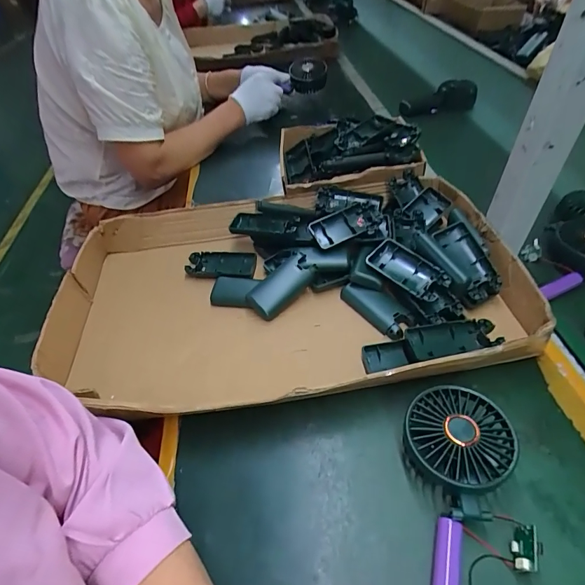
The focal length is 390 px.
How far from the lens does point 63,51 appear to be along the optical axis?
24.65 inches

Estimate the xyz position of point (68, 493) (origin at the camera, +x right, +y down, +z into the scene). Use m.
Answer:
(-0.152, 0.136, 0.264)

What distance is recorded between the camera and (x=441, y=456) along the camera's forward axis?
31.6cm

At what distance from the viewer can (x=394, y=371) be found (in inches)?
14.27

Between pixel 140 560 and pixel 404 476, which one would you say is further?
pixel 404 476

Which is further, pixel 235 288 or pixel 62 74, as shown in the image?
pixel 62 74

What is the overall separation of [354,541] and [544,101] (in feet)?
1.415

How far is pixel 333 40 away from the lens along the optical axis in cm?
106.9

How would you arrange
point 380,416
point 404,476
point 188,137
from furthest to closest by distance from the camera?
point 188,137, point 380,416, point 404,476

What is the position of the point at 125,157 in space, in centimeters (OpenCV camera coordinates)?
(-29.5, -23.8, 69.1)

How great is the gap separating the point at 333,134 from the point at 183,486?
0.550 metres

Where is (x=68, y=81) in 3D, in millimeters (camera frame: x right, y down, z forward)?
(-382, -359, 668)

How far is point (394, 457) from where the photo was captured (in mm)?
356

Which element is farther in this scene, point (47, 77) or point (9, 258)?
point (9, 258)

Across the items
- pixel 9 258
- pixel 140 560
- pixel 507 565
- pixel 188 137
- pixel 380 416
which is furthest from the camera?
pixel 9 258

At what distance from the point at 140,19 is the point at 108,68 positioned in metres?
0.112

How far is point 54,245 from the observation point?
1910mm

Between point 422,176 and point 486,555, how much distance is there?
45.7 centimetres

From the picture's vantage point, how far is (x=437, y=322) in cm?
42.5

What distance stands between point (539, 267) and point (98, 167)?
0.789 m

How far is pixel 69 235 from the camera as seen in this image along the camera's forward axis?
973 mm

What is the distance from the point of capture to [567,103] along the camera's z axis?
0.357 meters

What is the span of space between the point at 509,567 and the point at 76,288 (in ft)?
1.682
